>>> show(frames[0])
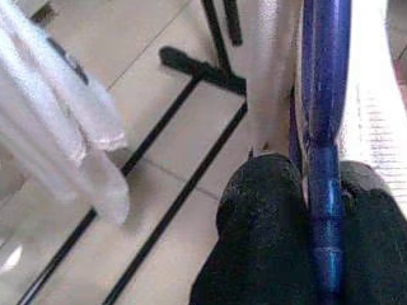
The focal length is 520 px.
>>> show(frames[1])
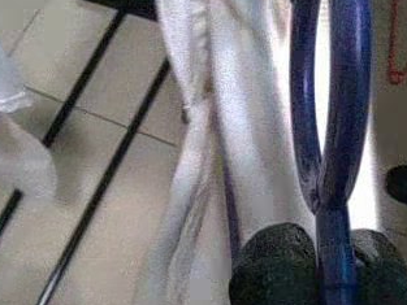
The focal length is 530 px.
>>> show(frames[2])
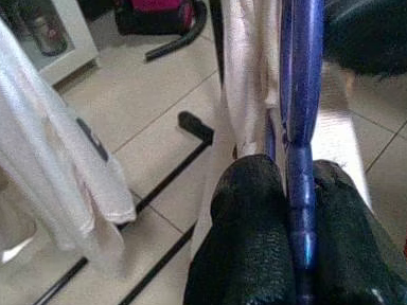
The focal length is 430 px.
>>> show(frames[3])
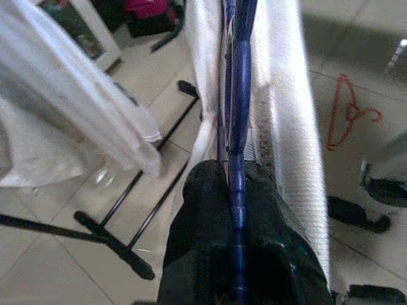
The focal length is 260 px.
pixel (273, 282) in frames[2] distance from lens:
5.9 centimetres
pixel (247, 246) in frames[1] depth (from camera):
8.7 centimetres
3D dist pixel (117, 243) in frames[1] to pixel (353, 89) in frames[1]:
88.9 centimetres
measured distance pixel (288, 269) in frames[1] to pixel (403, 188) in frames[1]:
82.5 centimetres
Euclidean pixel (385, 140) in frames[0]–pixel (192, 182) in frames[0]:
93.7 centimetres
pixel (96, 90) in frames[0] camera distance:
52.3 centimetres
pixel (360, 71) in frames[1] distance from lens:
6.6 centimetres
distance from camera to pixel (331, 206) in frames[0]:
6.8 centimetres
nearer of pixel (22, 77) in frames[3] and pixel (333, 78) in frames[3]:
pixel (22, 77) in frames[3]
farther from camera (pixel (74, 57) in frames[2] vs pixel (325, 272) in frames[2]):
pixel (74, 57) in frames[2]
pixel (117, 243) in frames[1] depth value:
92.6 centimetres
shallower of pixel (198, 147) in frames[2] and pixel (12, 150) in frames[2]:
pixel (12, 150) in frames[2]
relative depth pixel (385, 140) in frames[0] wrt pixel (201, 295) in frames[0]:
3.4 centimetres
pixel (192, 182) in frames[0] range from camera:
103.7 centimetres
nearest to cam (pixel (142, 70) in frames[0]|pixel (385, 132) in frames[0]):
pixel (385, 132) in frames[0]
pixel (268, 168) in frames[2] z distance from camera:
8.0 centimetres
